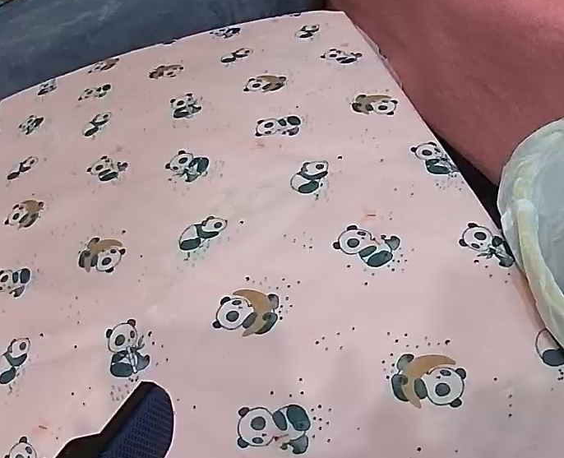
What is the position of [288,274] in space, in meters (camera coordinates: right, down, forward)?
(0.003, 0.025, 0.282)

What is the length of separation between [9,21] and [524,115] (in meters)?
0.86

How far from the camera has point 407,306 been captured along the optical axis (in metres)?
0.25

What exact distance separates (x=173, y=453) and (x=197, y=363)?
50 mm

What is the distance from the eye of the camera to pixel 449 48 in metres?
0.53

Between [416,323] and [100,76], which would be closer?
[416,323]

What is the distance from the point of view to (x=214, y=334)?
0.27 metres

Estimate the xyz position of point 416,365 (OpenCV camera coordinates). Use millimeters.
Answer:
(63, 66, 230)

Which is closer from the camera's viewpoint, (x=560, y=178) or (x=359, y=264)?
(x=359, y=264)

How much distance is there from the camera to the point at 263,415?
0.751ft

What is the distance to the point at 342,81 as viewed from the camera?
411 millimetres

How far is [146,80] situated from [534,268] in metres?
0.39

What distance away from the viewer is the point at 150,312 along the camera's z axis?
28.3cm

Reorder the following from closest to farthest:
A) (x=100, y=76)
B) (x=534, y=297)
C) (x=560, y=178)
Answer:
(x=534, y=297) → (x=560, y=178) → (x=100, y=76)

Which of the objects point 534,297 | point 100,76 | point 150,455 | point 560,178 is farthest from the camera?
point 100,76

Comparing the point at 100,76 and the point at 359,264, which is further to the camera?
the point at 100,76

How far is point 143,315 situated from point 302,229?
0.11 m

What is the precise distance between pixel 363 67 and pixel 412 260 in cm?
21.8

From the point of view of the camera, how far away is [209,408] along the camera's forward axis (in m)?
0.24

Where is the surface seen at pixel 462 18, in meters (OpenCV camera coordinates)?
(0.186, -0.227, 0.483)

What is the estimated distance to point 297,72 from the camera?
0.43 metres

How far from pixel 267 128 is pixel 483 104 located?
27.5 cm

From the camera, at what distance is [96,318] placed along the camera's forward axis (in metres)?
0.29
